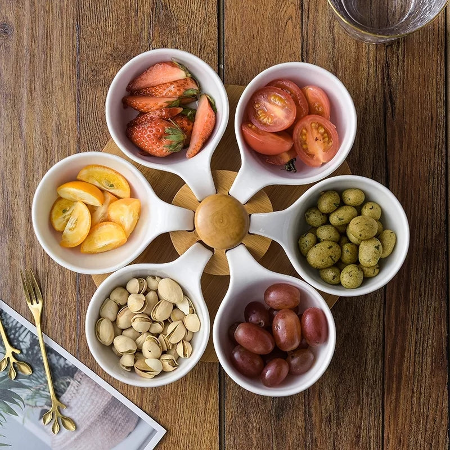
What's the z-distance of the orange citrus slice near (105,179) from the camera? Answer: approximately 0.589 meters
Depth to the gold fork near (37,314), please. Answer: approximately 0.625 meters
I'm checking: the surface at (233,298) further than 0.3 meters from the camera? (Y/N) Answer: Y
Tell me the distance between the camera and the bamboo serving tray. Answer: approximately 0.591 meters
